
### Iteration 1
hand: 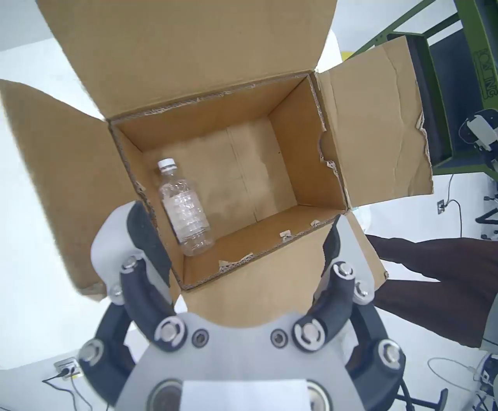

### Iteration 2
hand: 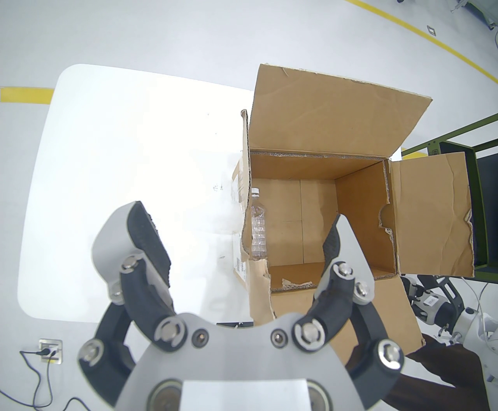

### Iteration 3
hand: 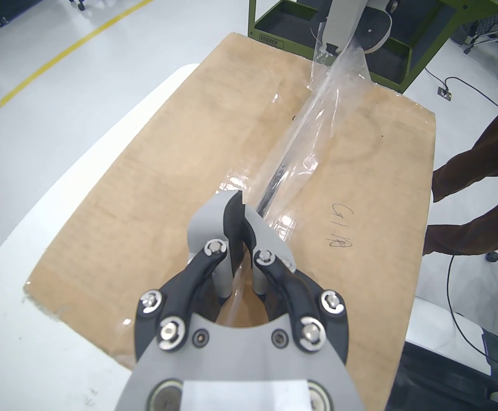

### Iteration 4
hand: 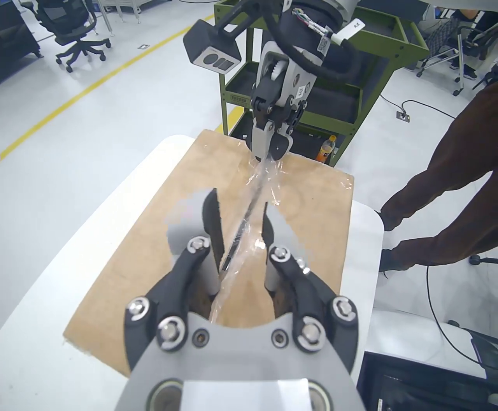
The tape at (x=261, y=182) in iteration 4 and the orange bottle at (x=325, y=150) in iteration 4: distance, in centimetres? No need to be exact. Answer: 94
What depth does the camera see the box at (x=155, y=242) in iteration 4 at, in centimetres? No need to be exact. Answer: 21
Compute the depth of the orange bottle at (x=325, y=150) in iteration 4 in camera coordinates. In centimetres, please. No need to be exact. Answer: 103
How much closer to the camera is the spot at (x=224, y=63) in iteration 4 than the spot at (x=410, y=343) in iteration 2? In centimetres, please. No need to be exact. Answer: 5
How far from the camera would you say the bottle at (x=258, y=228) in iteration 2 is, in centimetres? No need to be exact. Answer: 42
